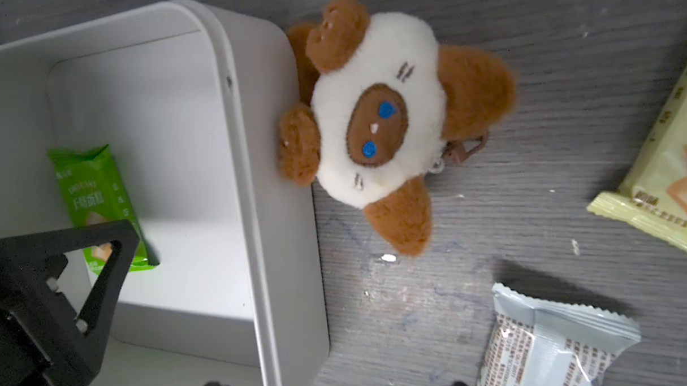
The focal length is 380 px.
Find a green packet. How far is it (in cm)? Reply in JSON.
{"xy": [88, 176], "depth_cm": 22.9}
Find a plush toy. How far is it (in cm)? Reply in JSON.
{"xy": [397, 94], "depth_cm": 13.6}
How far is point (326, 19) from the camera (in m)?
0.145
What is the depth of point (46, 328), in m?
0.151
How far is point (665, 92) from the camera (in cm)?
13.9
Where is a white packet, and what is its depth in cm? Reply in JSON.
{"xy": [556, 343], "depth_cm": 15.6}
